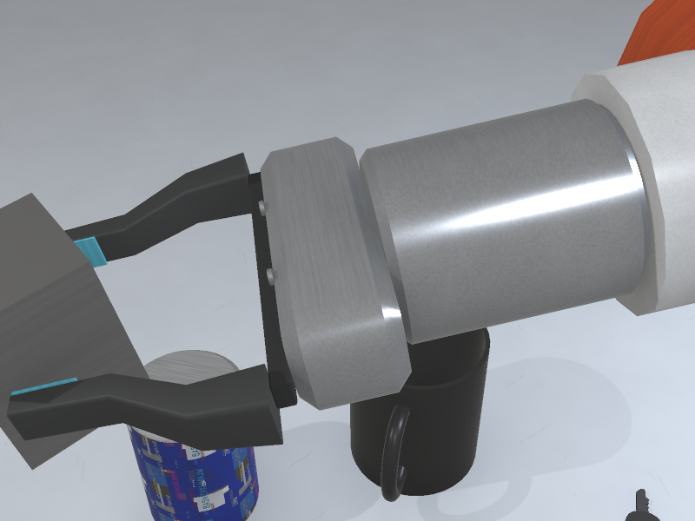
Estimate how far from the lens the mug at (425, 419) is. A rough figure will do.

It's roughly 20 inches from the lens.

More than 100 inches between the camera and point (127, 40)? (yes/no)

no

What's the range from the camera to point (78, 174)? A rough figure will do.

I'd estimate 35 inches.

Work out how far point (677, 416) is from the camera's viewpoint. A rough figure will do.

I'd estimate 24 inches.

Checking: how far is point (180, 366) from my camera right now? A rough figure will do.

Roughly 20 inches from the viewpoint.

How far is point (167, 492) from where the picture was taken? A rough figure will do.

The camera is 20 inches from point (167, 492).

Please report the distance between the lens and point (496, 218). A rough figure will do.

9 inches from the camera.

